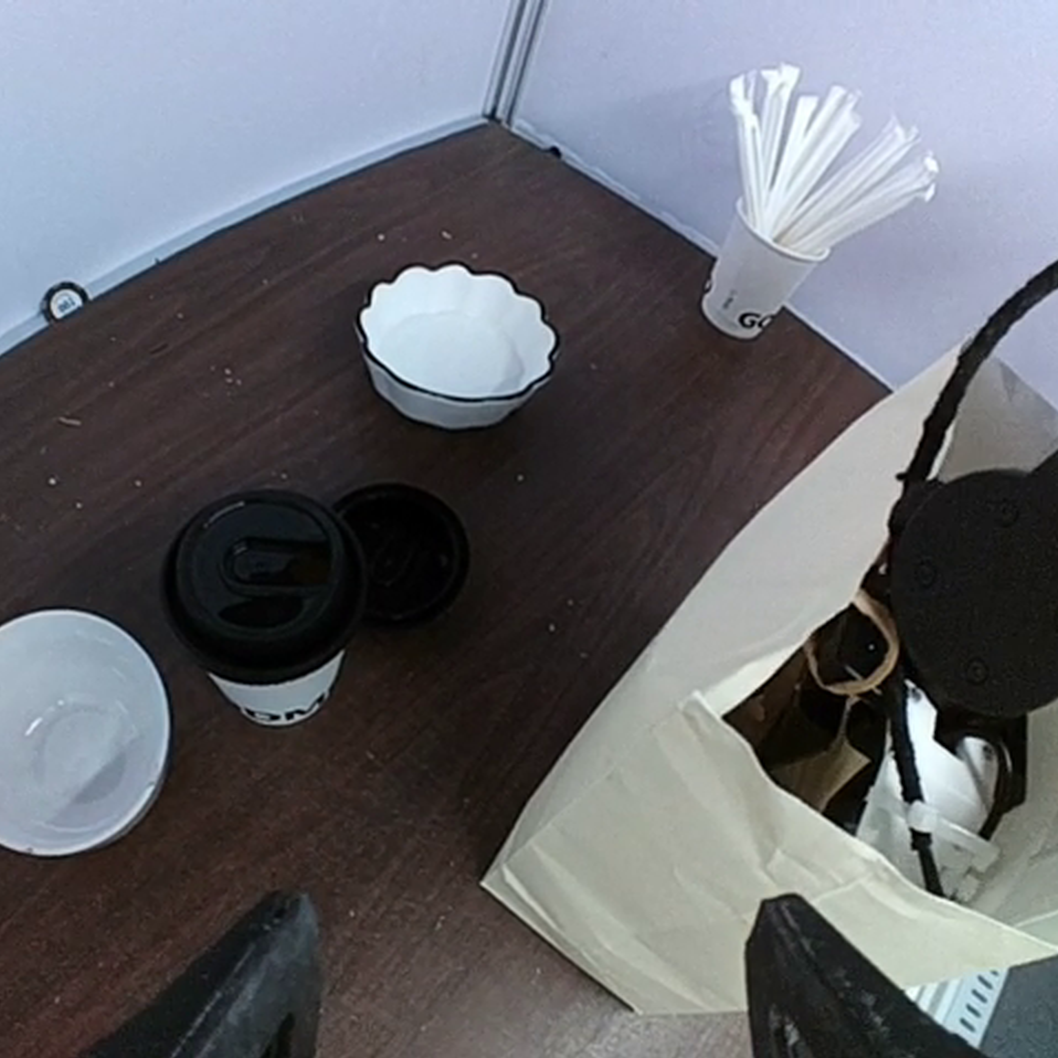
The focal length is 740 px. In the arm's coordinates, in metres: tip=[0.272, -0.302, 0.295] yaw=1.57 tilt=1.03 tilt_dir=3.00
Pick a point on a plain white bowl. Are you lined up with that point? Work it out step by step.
Plain white bowl: at (54, 723)
Where the gripper would land, going straight down: (402, 968)
Offset right in the image ≈ -0.191 m
Offset up in the image ≈ 0.093 m
Image right, in the arm's axes = (cos(yaw), sin(yaw)) = (cos(1.57), sin(1.57)) = (0.001, 1.000)
Image up, in the arm's axes = (-sin(yaw), cos(yaw)) = (-1.000, 0.001)
Move = offset right × image right + offset up × image up = -0.191 × (0.001, 1.000) + 0.093 × (-1.000, 0.001) = (-0.093, -0.191) m
New position = tip + move = (0.272, -0.302) + (-0.093, -0.191) = (0.179, -0.493) m
Distance to move = √((-0.093)² + (-0.191)²) = 0.212 m
Lined up (within 0.02 m)? 0.212 ≥ 0.02, so no
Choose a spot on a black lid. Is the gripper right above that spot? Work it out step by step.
Black lid: at (411, 535)
Where the gripper would land, going straight down: (402, 968)
Offset right in the image ≈ -0.015 m
Offset up in the image ≈ 0.244 m
Image right, in the arm's axes = (cos(yaw), sin(yaw)) = (cos(1.57), sin(1.57)) = (0.001, 1.000)
Image up, in the arm's axes = (-sin(yaw), cos(yaw)) = (-1.000, 0.001)
Move = offset right × image right + offset up × image up = -0.015 × (0.001, 1.000) + 0.244 × (-1.000, 0.001) = (-0.244, -0.015) m
New position = tip + move = (0.272, -0.302) + (-0.244, -0.015) = (0.028, -0.317) m
Distance to move = √((-0.244)² + (-0.015)²) = 0.244 m
Lined up (within 0.02 m)? 0.244 ≥ 0.02, so no
